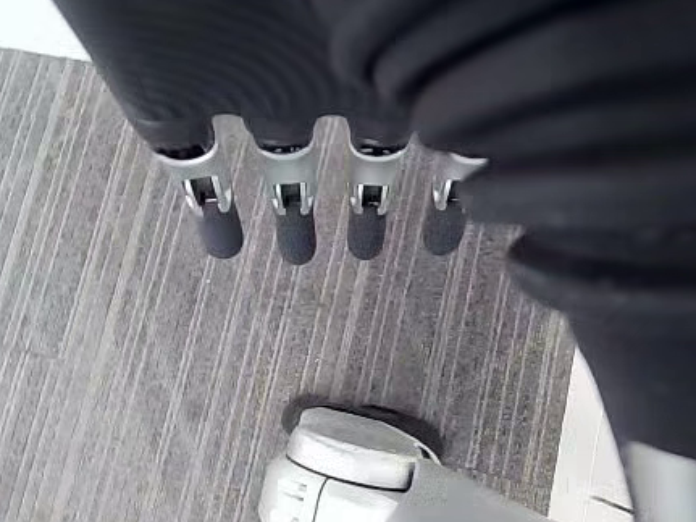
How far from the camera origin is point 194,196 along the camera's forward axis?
16.4cm

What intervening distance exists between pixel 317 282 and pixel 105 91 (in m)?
0.411

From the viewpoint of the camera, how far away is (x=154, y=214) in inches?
26.74

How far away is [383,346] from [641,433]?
0.532 meters

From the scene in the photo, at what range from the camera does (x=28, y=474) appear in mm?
617

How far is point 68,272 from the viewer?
0.668m

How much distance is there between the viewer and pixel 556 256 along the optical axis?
9.1cm

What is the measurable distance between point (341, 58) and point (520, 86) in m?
0.029

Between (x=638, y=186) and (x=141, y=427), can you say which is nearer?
(x=638, y=186)

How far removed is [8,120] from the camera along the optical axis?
0.719 meters

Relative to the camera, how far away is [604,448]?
1.446 ft

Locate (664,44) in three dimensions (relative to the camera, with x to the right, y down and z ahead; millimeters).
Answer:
(44, -30, 68)

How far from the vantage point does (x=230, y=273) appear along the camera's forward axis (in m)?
0.657

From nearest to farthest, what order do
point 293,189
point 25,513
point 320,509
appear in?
point 293,189 < point 320,509 < point 25,513

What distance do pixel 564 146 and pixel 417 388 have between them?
0.565 meters

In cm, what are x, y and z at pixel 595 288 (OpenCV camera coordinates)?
(4.5, 0.5, 8.7)

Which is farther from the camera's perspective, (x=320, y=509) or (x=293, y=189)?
(x=320, y=509)

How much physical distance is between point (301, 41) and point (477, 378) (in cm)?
58.4

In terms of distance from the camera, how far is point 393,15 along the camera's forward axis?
0.071 meters

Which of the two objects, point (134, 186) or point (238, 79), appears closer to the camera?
point (238, 79)

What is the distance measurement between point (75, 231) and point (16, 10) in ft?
0.949

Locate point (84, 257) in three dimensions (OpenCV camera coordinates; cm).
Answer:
(-35.5, -0.3, 67.2)

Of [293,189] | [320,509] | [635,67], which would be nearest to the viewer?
[635,67]
